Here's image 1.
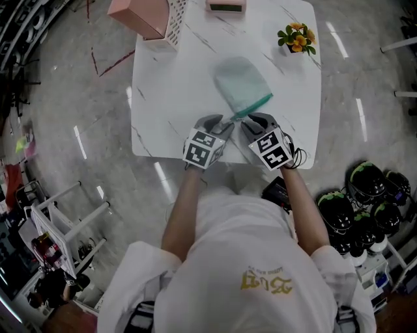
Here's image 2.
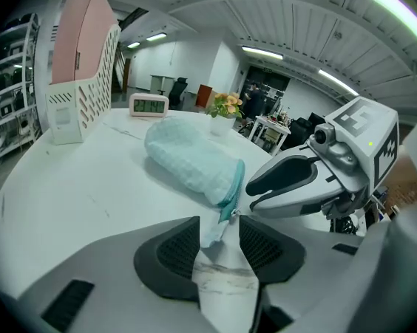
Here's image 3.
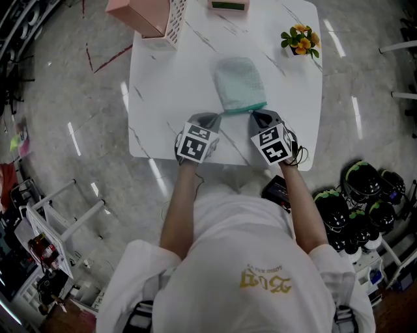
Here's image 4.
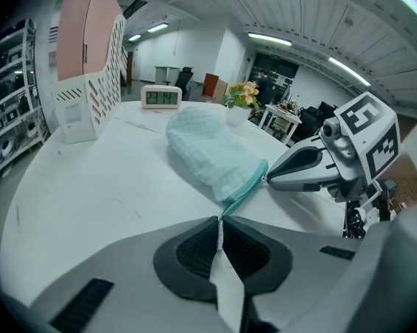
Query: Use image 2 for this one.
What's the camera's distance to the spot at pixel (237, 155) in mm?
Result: 294 mm from the camera.
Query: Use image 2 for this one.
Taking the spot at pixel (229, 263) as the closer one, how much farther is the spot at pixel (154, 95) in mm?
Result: That's about 247 mm.
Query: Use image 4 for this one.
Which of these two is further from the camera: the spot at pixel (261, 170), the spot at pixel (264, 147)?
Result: I'd go with the spot at pixel (264, 147).
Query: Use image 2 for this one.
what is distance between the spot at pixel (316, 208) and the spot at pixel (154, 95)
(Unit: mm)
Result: 495 mm or so.
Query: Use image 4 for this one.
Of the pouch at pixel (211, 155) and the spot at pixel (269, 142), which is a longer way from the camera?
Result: The spot at pixel (269, 142) is deeper.
